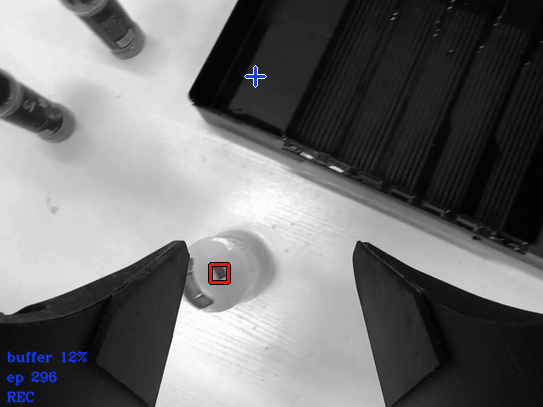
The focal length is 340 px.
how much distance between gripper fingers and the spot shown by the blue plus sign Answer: The straight-line distance between the gripper tips and the spot shown by the blue plus sign is 228mm.
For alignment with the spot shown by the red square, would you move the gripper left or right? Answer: With the gripper as reference, the spot shown by the red square sits to the left.
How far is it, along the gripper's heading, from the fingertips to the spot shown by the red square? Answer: In the gripper's forward direction, the gap from the tips to the spot shown by the red square measures 20mm.
